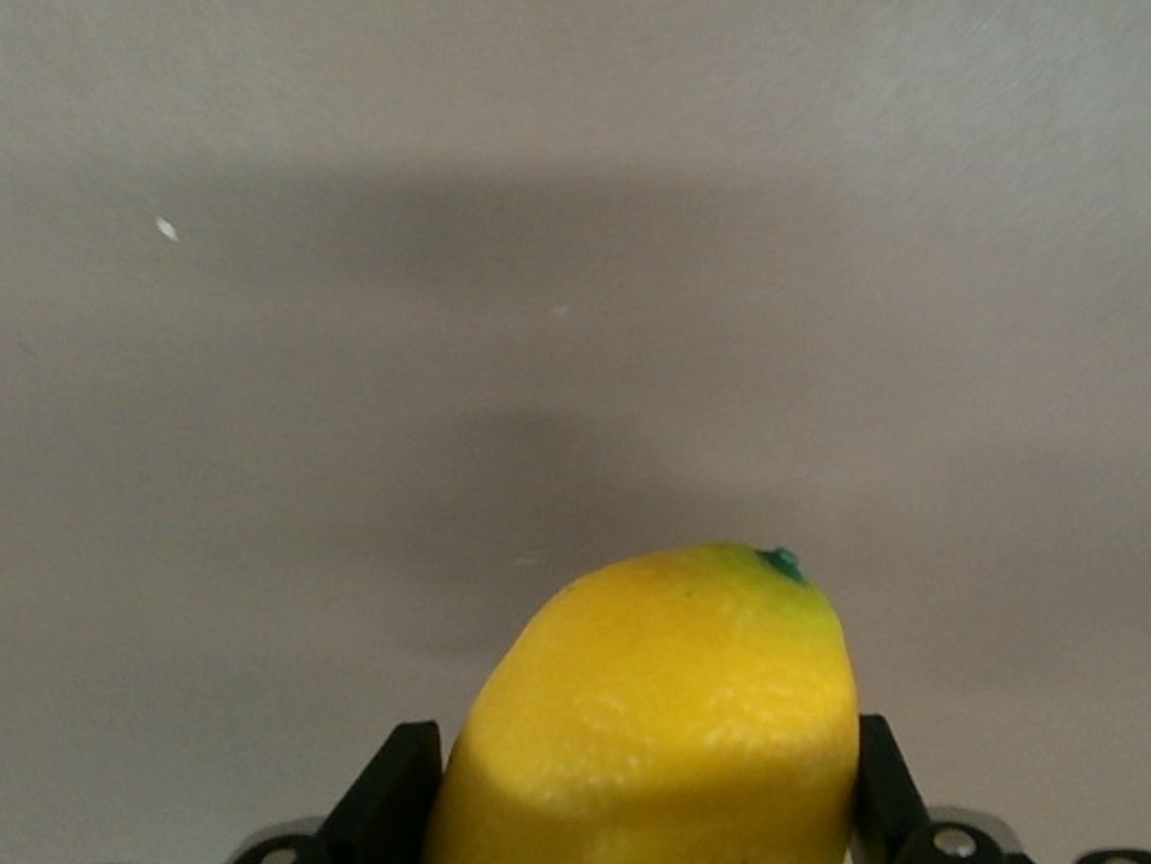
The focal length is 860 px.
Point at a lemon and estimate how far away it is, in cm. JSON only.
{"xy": [643, 803], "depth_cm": 11.1}
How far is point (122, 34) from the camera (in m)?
0.23
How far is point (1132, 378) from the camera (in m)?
0.25
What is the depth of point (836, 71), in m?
0.23
